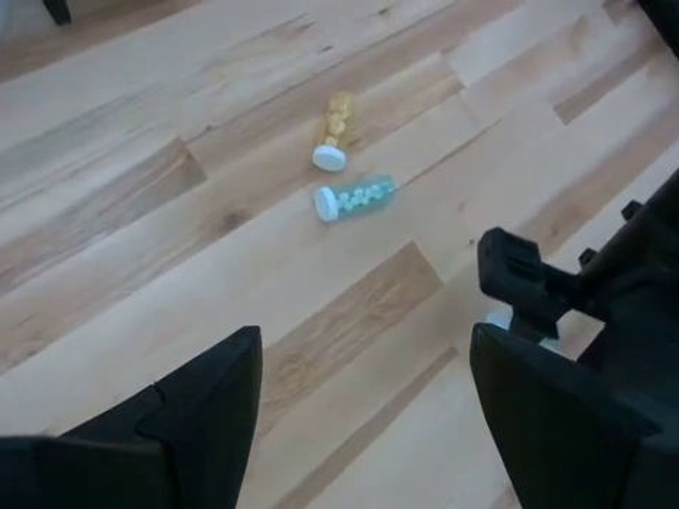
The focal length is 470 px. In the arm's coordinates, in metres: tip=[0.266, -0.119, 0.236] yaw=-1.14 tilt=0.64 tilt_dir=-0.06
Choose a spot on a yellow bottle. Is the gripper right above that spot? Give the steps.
Yellow bottle: at (330, 159)
Spot straight below the gripper: (227, 357)
Gap right in the picture ≈ 0.072 m
Gap up in the picture ≈ 0.155 m
Picture right, in the arm's axes = (cos(yaw), sin(yaw)) = (cos(-1.14), sin(-1.14)) = (0.418, -0.909)
Picture up, in the arm's axes = (-sin(yaw), cos(yaw)) = (0.909, 0.418)
Move = gap right × picture right + gap up × picture up = 0.072 × (0.418, -0.909) + 0.155 × (0.909, 0.418) = (0.171, -0.001) m
Goal = tip + move = (0.266, -0.119) + (0.171, -0.001) = (0.437, -0.120) m
Length of the move = √(0.171² + (-0.001)²) = 0.171 m
Lined up (within 0.02 m)? 0.171 ≥ 0.02, so no
